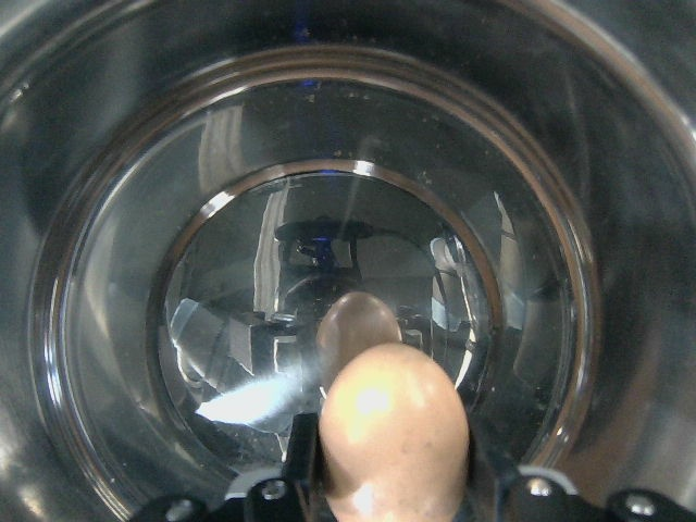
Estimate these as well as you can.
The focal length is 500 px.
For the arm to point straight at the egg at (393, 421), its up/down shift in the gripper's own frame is 2.0 cm up.
